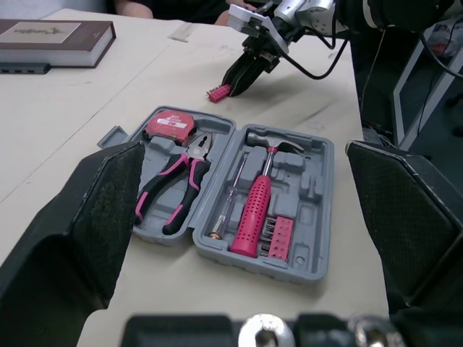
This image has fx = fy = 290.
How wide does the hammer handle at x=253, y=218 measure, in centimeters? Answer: 2.2 centimeters
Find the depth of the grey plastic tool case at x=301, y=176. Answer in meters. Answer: 0.333 meters
